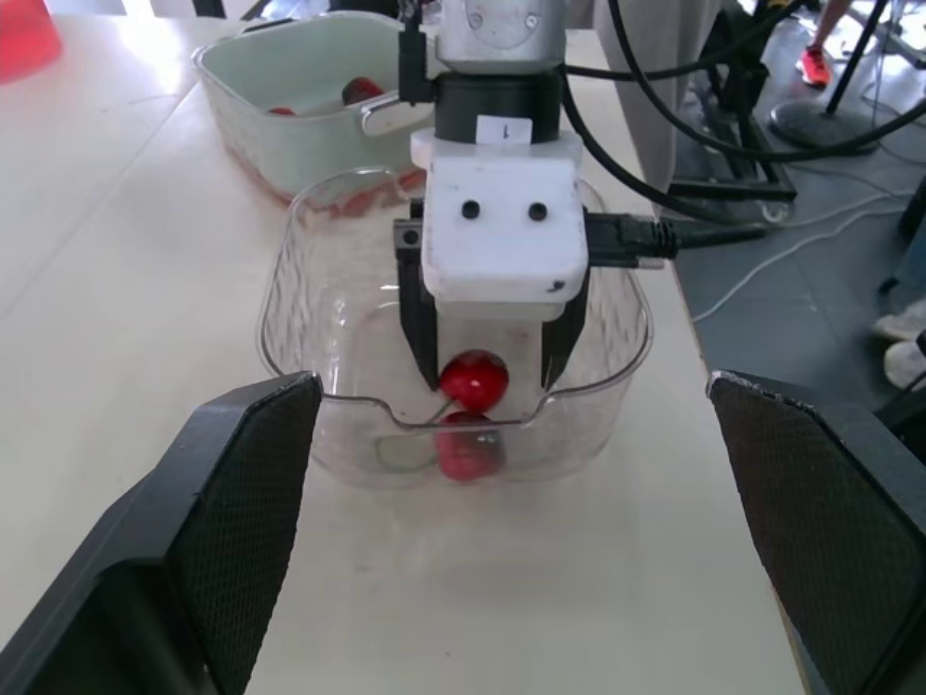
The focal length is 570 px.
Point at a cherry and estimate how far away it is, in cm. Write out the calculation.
Pixel: (473, 377)
Edges: (451, 361), (501, 398)
Size in pixels = √((501 - 451)² + (398 - 361)²) = 62 px
Physical size ≈ 2.8 cm
Distance = focal length · physical size / size in pixels = 570 · 2.8 / 62 = 25.7 cm
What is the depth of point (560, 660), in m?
0.199
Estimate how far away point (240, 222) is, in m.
0.377
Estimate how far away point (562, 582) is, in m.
0.219
